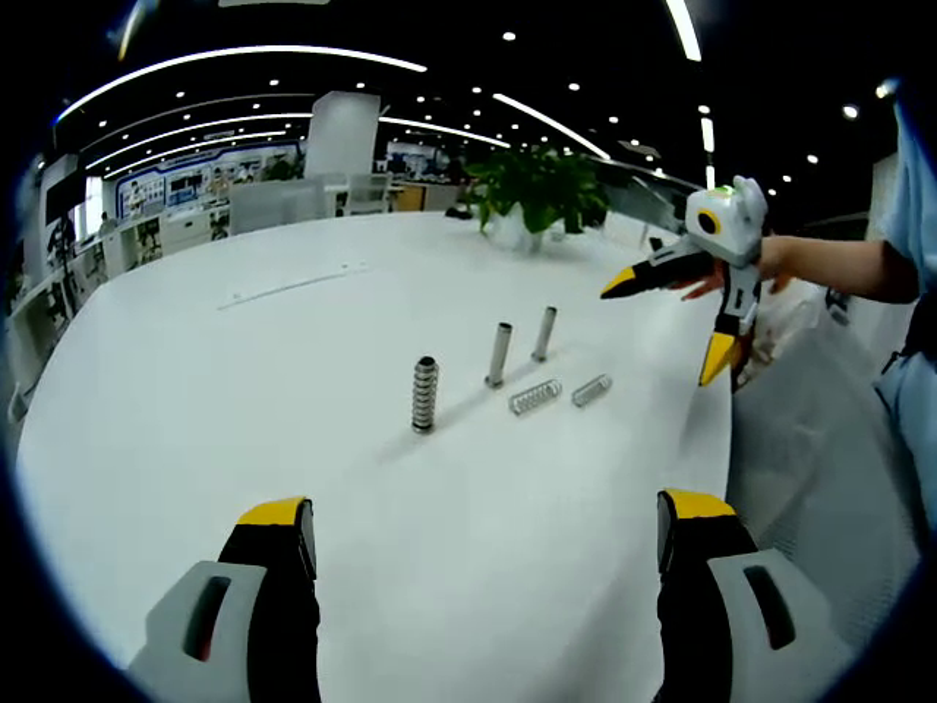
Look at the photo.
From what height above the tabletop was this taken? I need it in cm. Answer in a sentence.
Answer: The camera is 17.0 centimeters above the tabletop.
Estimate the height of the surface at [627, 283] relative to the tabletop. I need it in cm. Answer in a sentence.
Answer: Measured up from the tabletop, the surface at [627, 283] is at 9.5 centimeters.
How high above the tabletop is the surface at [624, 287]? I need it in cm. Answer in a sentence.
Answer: Measured up from the tabletop, the surface at [624, 287] is at 8.9 centimeters.
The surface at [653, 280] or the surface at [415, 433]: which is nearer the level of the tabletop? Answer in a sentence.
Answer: Of the surface at [653, 280] and the surface at [415, 433], the surface at [415, 433] is lower.
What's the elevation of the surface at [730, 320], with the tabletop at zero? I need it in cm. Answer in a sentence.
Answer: Measured up from the tabletop, the surface at [730, 320] is at 11.7 centimeters.
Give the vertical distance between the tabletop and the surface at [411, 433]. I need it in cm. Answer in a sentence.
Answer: Relative to the tabletop, the height of the surface at [411, 433] is 0.0 centimeters.
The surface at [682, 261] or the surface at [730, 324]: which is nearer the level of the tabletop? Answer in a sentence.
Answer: The one that's lower is the surface at [730, 324].
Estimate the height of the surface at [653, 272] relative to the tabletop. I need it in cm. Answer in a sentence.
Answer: Relative to the tabletop, the height of the surface at [653, 272] is 11.7 centimeters.
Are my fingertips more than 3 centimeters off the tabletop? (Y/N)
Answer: Y.
